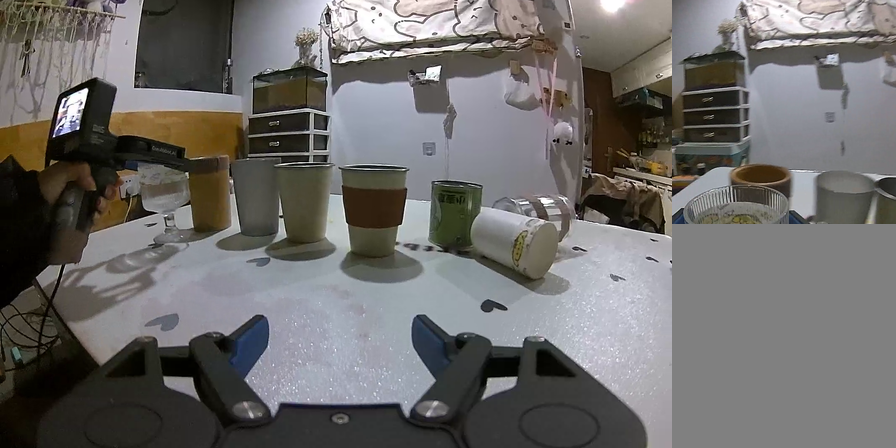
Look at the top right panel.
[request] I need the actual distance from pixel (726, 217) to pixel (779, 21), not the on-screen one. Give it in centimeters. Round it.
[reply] 121 cm.
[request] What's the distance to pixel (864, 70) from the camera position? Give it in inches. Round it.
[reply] 46 in.
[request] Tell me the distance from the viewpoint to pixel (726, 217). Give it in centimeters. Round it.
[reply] 14 cm.
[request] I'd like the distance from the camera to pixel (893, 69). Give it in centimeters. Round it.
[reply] 114 cm.
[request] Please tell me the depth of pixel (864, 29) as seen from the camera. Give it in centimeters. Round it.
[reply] 112 cm.
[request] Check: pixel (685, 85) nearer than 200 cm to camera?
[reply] Yes.
